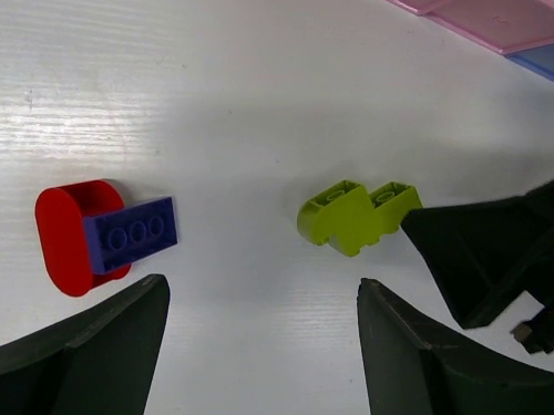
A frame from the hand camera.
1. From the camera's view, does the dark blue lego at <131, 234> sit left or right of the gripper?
Left.
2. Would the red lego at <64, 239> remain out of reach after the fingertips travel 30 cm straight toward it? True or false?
False.
